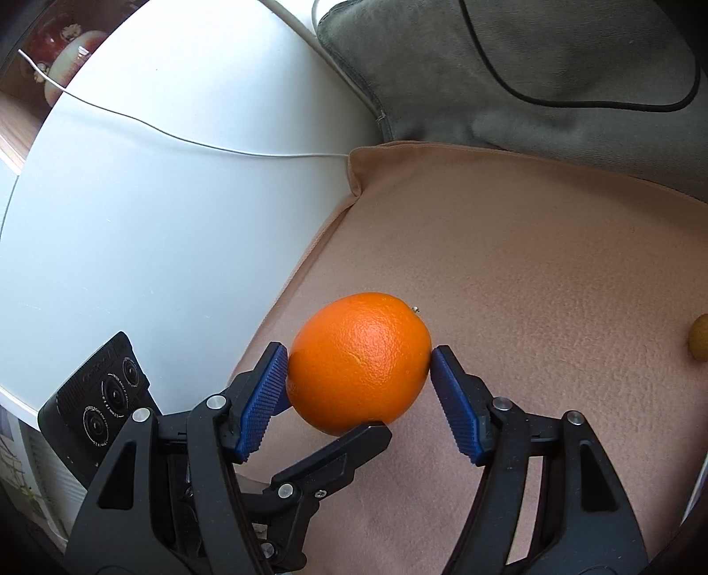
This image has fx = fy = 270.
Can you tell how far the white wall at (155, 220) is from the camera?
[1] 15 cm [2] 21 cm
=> [2]
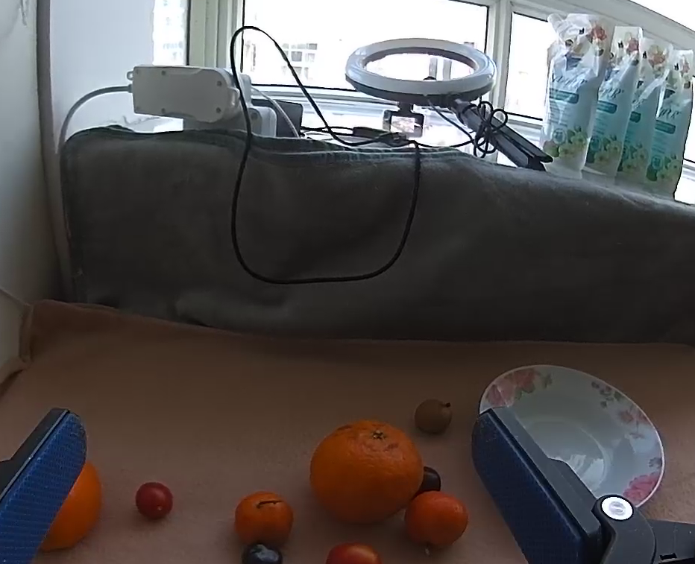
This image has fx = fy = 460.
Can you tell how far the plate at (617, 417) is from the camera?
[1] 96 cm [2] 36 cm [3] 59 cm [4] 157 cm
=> [2]
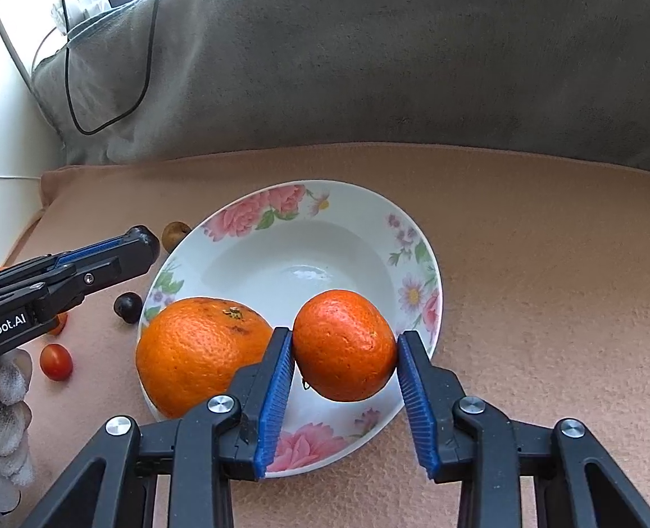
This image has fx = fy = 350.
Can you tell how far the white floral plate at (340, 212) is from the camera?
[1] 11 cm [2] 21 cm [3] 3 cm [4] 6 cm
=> [2]
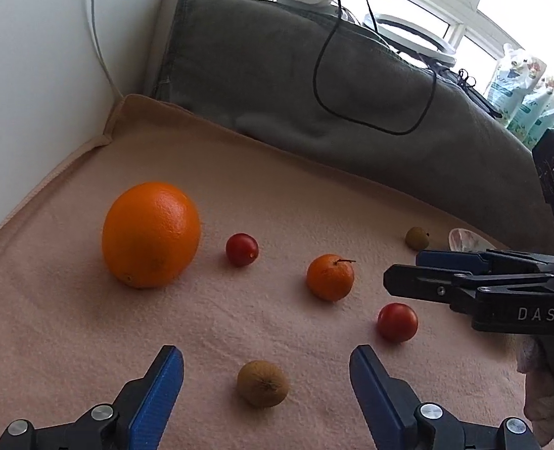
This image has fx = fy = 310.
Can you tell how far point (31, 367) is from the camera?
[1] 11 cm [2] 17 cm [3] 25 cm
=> [1]
